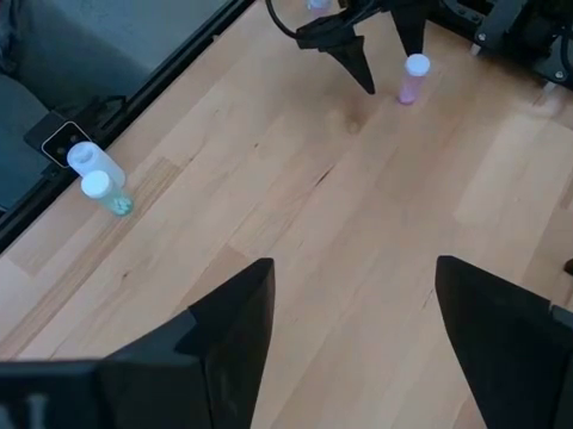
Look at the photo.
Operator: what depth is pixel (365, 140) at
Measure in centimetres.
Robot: 45.5 cm
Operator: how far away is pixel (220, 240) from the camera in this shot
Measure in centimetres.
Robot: 42.2 cm
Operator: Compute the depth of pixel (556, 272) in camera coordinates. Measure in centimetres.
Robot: 38.2 cm
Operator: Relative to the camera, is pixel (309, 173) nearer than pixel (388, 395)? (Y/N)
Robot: N
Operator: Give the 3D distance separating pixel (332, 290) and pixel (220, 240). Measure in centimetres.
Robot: 13.1 cm
